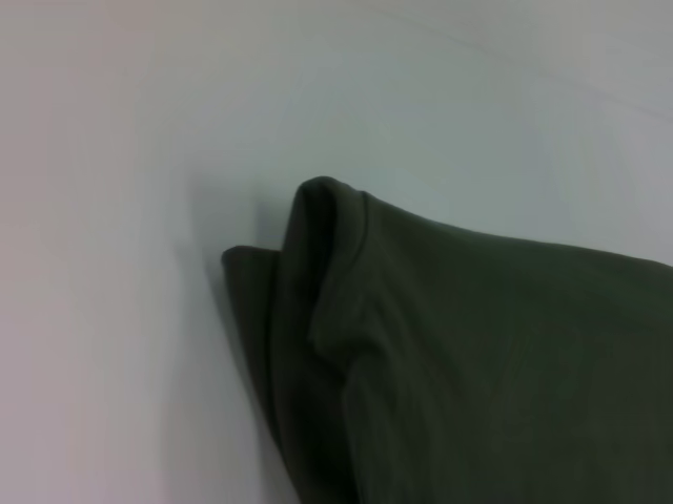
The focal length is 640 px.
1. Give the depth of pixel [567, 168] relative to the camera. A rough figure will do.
41 centimeters
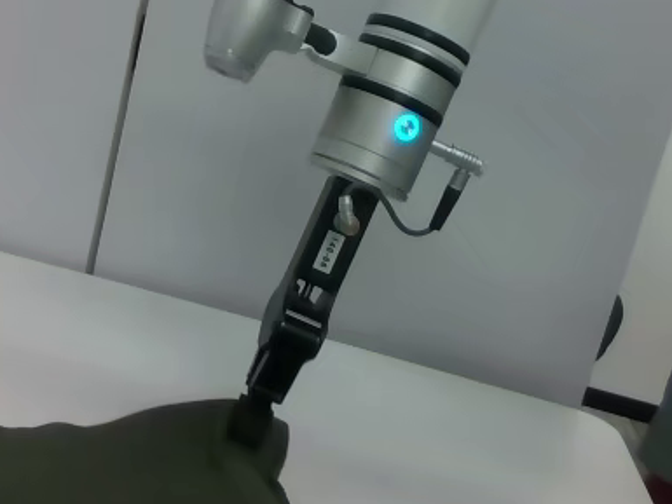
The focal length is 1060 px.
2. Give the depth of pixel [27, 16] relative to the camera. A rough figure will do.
76 centimeters
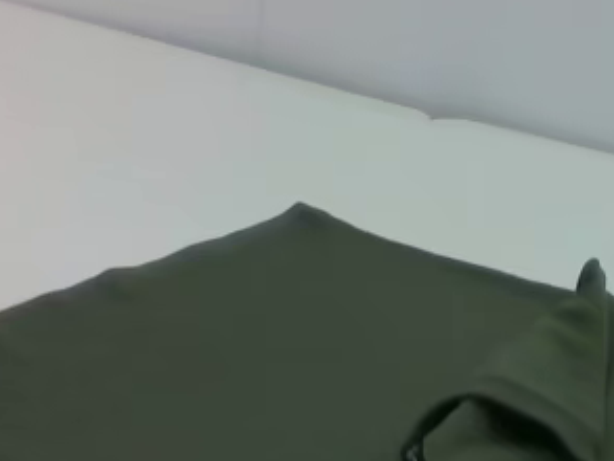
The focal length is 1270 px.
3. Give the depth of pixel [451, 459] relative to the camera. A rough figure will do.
46 centimeters
